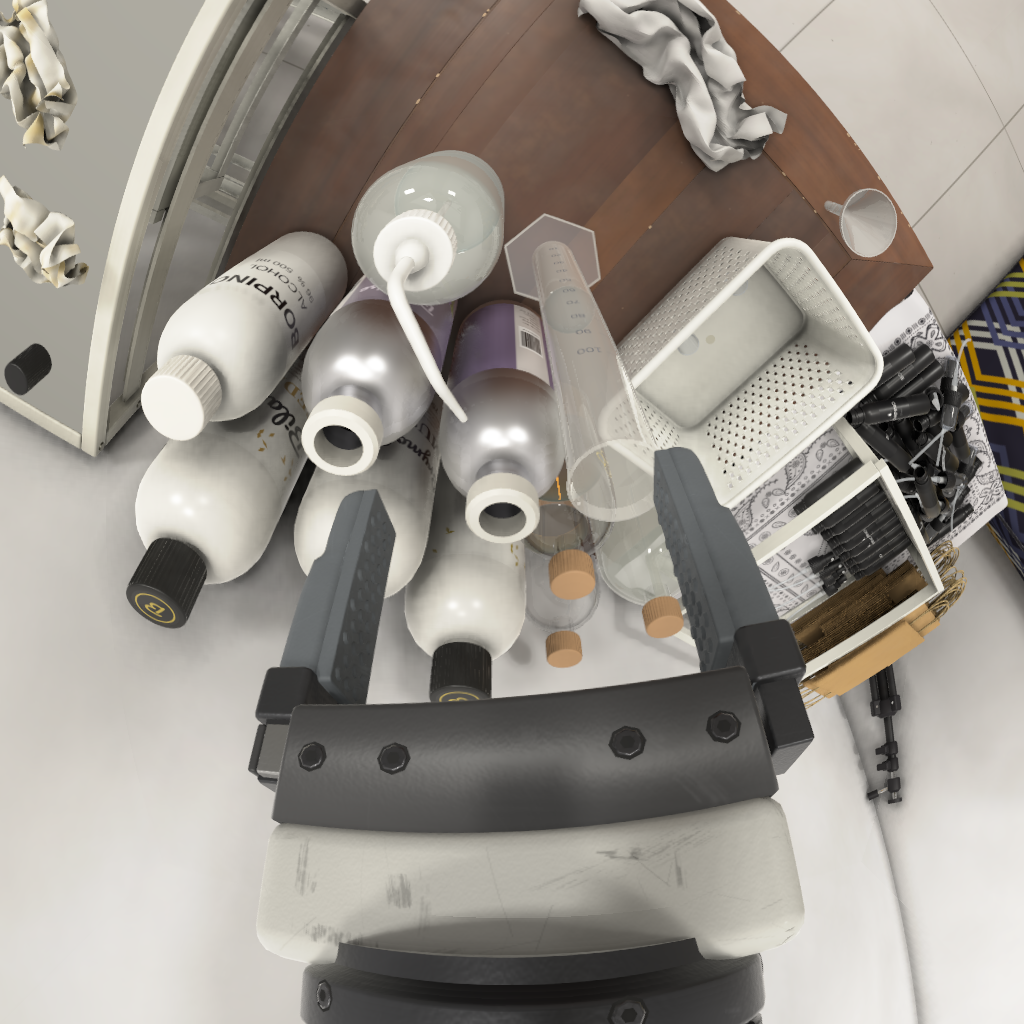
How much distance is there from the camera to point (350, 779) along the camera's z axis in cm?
6.2

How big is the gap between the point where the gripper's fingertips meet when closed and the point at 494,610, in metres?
0.181

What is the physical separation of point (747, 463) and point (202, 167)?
42.5 centimetres

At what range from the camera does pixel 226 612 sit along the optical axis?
291 mm

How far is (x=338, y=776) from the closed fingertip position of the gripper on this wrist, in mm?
83

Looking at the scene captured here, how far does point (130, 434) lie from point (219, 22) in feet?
0.961

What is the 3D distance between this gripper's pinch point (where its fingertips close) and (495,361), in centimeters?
16.3

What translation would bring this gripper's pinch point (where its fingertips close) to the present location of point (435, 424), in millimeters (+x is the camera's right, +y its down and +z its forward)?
(-55, -57, 227)

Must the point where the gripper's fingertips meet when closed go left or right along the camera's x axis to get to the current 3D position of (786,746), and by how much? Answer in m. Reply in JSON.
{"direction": "right", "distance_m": 0.040}

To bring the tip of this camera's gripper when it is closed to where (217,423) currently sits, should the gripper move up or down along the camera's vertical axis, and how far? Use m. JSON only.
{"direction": "up", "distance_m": 0.045}

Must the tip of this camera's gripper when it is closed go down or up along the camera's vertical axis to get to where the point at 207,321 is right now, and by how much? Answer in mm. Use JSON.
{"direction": "up", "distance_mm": 83}

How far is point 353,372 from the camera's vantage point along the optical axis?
21.2 cm

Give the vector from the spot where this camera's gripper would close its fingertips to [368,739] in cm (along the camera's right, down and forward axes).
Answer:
(-2.2, 3.7, -6.4)

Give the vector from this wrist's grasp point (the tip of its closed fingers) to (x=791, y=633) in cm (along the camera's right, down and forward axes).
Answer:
(4.6, 2.5, -5.4)

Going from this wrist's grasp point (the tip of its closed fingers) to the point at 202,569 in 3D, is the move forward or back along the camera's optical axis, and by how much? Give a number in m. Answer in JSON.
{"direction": "forward", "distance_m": 0.102}

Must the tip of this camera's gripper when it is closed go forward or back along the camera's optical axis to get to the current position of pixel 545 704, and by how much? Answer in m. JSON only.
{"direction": "back", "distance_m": 0.063}

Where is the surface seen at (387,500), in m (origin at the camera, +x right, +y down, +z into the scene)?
(-0.067, -0.006, 0.273)

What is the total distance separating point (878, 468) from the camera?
0.344m

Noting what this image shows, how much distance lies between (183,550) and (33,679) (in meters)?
0.123

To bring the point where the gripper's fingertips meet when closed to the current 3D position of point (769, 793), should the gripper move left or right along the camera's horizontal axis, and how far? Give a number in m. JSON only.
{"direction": "right", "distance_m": 0.030}
